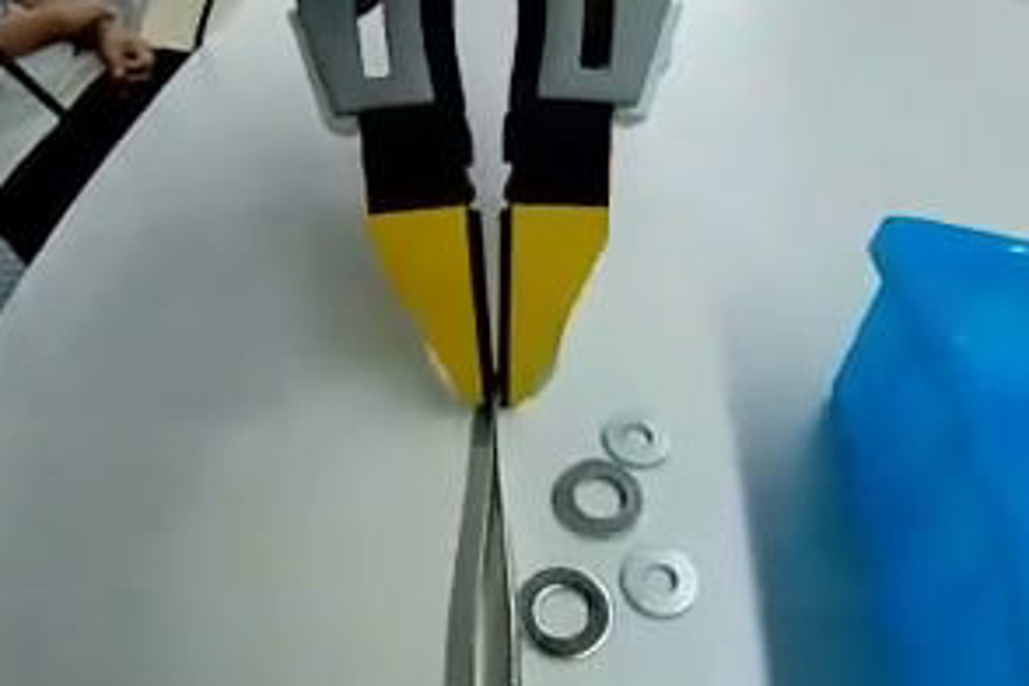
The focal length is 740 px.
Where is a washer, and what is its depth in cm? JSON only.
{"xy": [579, 474], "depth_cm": 16.3}
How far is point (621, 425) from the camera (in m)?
0.173
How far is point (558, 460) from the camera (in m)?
0.167
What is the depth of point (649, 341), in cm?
19.1
